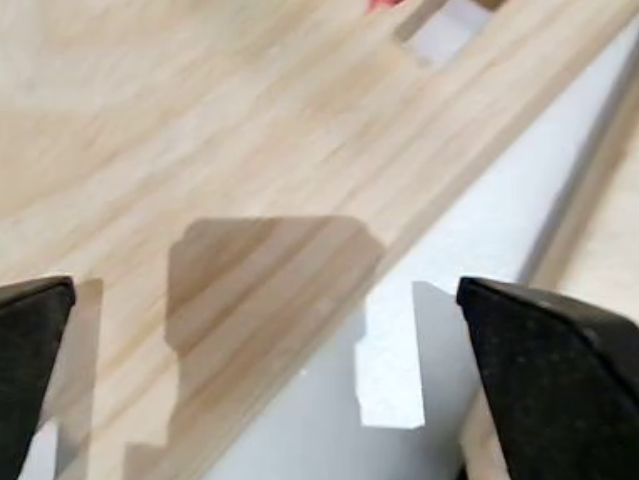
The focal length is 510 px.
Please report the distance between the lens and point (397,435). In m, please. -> Around 0.118 meters
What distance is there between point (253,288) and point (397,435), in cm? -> Around 4.9 centimeters
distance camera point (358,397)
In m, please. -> Around 0.121 meters
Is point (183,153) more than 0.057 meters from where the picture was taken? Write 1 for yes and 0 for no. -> 1
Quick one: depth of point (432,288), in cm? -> Around 12.7 centimeters
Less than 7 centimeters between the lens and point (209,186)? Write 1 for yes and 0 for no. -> 0
